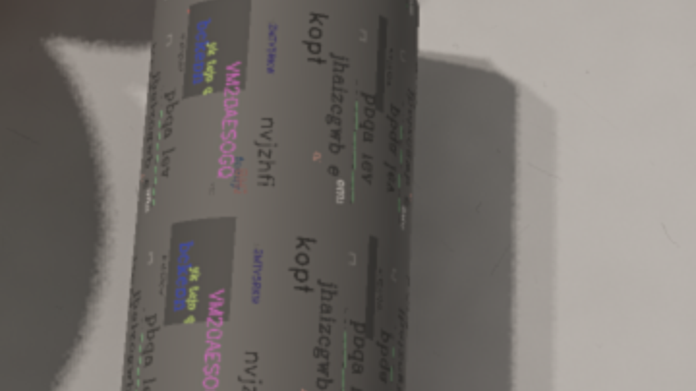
measured distance point x=116, y=322 to point x=345, y=24 (inches) = 4
depth at the jar located at x=269, y=283 (inches) = 15
depth reading for point x=345, y=24 (inches) = 16
est. distance the jar located at x=269, y=283 to point x=673, y=333 (inches) = 5
point x=190, y=302 distance to camera (inches) = 15
point x=267, y=310 range from camera (inches) = 15
point x=673, y=333 depth (from camera) (inches) = 18
point x=116, y=322 depth value (inches) = 17
